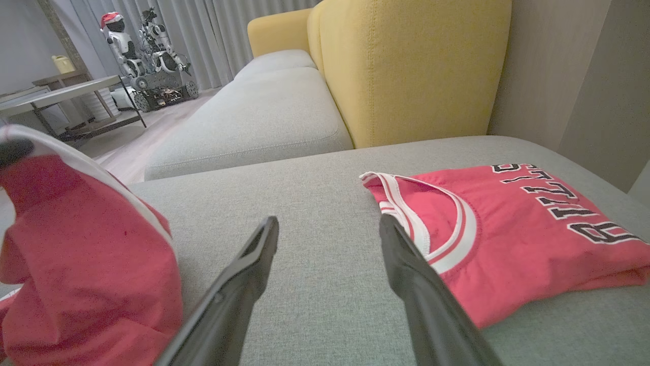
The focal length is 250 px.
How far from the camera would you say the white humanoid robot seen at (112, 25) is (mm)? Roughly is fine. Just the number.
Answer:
2740
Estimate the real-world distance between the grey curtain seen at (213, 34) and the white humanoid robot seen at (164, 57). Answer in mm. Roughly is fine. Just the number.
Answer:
707
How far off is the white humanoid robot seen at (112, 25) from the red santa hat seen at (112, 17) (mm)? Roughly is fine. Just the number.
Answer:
85
